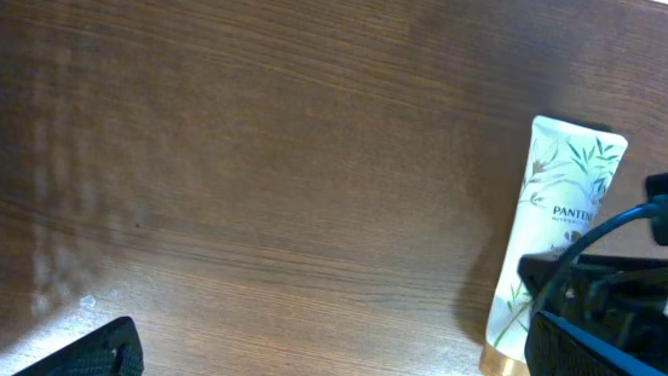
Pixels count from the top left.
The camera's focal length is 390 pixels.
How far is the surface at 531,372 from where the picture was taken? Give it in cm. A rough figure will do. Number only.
9

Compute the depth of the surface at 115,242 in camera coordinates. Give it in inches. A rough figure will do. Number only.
13

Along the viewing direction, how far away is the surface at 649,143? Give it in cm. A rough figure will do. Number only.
31

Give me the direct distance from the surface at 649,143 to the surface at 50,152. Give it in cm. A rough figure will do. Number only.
49

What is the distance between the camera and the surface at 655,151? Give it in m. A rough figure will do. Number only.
0.32

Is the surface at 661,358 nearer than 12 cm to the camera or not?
nope

